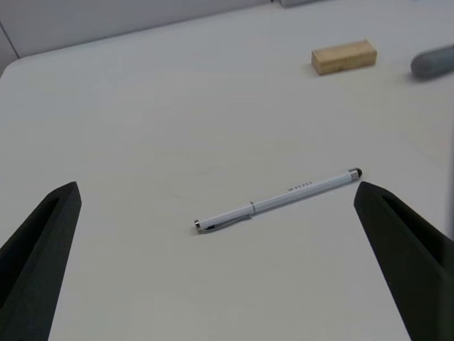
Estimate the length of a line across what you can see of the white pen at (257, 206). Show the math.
Physical span ≈ 13.9 cm
Endpoints: (196, 227), (361, 172)
Span in the image = √((361 - 196)² + (227 - 172)²) = 174 px
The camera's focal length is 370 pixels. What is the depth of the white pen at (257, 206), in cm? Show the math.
Distance = focal length · physical span / span in the image = 370 · 13.9 / 174 = 29.6 cm
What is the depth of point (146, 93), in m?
0.440
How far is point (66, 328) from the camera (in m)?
0.254
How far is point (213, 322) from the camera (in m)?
0.236
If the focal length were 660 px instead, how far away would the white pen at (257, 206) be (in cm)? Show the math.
Distance = focal length · physical span / span in the image = 660 · 13.9 / 174 = 52.7 cm
